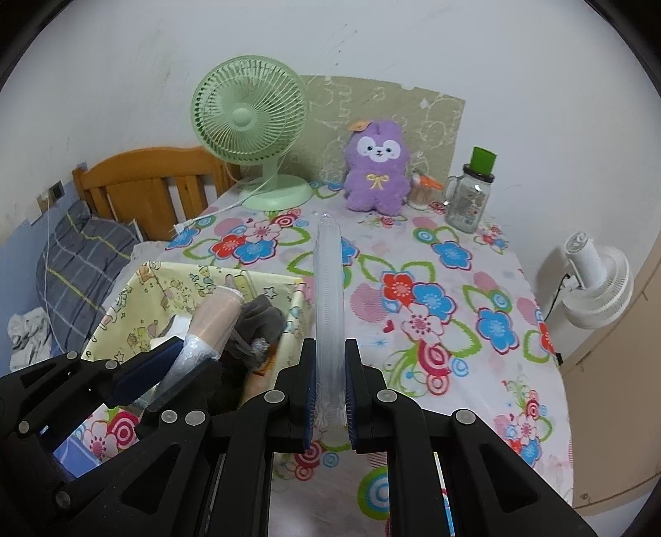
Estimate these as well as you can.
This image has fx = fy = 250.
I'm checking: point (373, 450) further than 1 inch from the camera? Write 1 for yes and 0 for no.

1

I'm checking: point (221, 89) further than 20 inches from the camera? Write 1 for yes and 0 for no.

0

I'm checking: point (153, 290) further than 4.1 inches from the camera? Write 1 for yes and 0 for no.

1

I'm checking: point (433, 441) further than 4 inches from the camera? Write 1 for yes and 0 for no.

0

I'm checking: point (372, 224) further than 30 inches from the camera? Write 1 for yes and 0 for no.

0

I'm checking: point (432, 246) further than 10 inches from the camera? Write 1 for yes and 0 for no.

1

